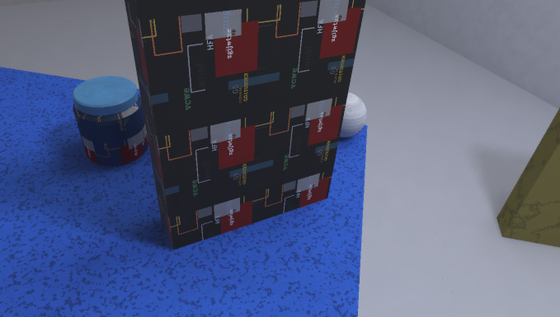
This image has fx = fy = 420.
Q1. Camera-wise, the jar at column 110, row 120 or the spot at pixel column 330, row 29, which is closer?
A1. The spot at pixel column 330, row 29

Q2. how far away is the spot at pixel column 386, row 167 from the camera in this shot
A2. 76.6 inches

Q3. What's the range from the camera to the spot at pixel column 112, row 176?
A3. 21.2 inches

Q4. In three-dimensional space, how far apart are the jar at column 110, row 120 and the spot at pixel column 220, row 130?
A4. 7.5 inches

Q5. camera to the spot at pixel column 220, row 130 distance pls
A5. 15.2 inches

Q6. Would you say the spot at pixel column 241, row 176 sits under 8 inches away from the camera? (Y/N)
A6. N

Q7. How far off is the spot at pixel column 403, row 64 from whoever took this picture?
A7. 110.2 inches

